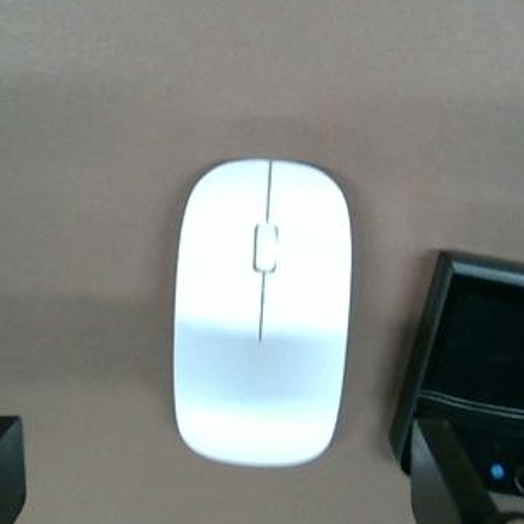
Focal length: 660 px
The true width of the mouse is 0.057 meters.
Along its longest axis, the mouse measures 0.110 meters.
The camera's distance to the mouse comes out to 0.211 meters.
